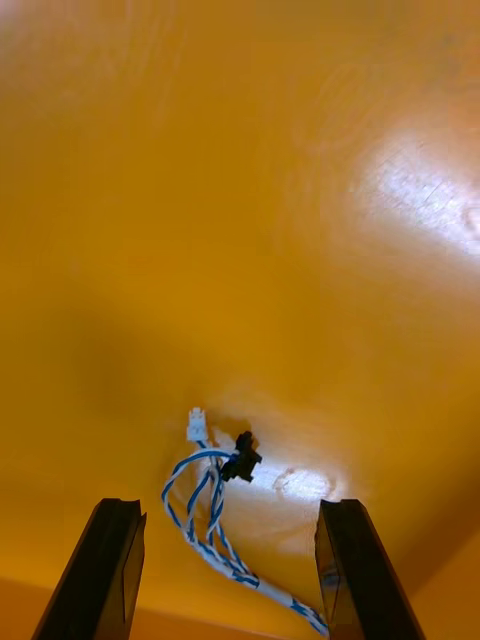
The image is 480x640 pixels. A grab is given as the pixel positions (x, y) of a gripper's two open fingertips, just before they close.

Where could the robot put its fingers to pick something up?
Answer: [[197, 574], [254, 541]]

